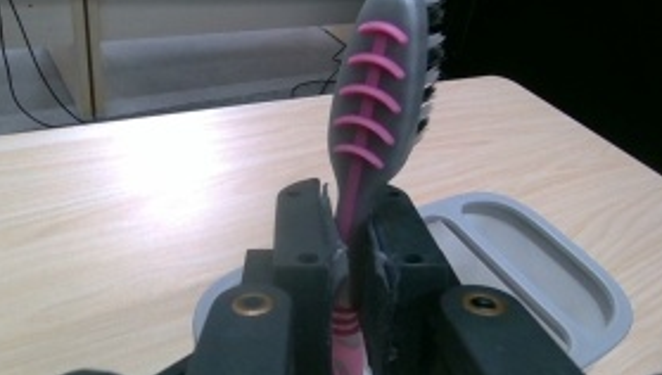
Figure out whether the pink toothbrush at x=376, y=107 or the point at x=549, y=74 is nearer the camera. the pink toothbrush at x=376, y=107
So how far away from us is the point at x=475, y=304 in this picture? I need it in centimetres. 7.4 cm
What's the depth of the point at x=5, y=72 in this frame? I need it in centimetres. 136.3 cm
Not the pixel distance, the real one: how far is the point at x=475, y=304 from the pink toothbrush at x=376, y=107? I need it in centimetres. 3.5 cm
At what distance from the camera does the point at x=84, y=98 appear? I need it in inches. 57.0 in
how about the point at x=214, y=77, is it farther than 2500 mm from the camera no
